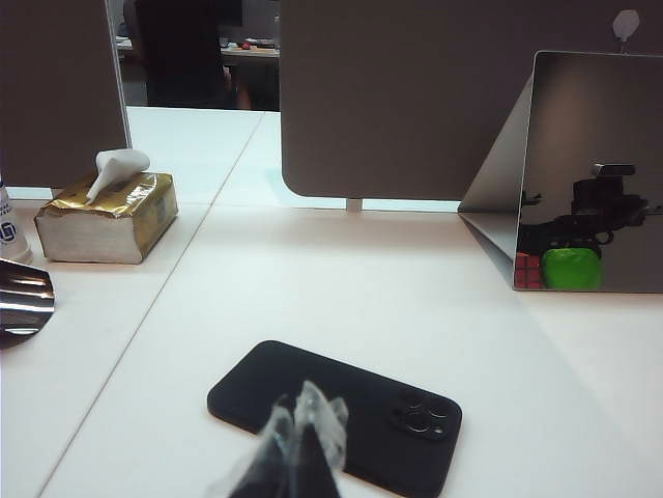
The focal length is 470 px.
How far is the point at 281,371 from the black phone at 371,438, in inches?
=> Around 3.4 inches.
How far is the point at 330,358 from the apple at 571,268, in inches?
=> Around 10.8 inches.
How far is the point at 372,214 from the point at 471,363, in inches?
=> Around 12.6 inches.
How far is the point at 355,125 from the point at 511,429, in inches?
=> Around 16.1 inches.
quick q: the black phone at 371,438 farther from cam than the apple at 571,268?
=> nope
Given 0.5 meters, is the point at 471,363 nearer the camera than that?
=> yep
